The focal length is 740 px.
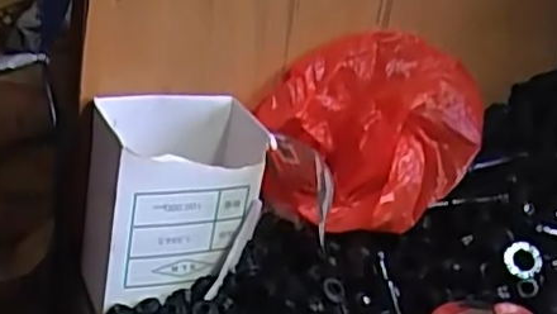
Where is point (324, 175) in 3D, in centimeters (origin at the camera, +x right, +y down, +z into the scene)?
(3.3, 1.3, 54.3)

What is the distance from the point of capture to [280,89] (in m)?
0.625

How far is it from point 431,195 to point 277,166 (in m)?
0.125

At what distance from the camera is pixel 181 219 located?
55.2cm

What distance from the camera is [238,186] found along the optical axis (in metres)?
0.559

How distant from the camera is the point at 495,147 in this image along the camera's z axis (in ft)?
2.200

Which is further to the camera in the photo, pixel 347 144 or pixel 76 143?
pixel 76 143

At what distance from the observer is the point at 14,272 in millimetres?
1065

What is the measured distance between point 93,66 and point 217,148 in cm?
12.4

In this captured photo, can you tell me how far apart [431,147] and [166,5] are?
237 mm

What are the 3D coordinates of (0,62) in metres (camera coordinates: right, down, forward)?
(-0.196, -0.067, 0.509)

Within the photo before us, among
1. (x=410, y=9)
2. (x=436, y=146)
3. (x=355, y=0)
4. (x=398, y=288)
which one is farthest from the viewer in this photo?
(x=410, y=9)

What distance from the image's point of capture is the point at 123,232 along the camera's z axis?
536mm

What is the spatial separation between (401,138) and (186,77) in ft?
0.618

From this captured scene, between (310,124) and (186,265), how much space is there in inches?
6.03

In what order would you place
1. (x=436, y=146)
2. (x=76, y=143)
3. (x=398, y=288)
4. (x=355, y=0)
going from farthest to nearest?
(x=76, y=143) > (x=355, y=0) > (x=436, y=146) > (x=398, y=288)

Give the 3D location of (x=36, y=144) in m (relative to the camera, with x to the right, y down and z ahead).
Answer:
(-0.328, -0.016, 0.985)

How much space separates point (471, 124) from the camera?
0.609 m

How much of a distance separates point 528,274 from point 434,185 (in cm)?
10.1

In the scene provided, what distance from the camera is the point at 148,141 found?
1.952 feet

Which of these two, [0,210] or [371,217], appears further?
[0,210]

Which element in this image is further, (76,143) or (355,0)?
(76,143)

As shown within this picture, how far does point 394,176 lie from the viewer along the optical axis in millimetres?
575
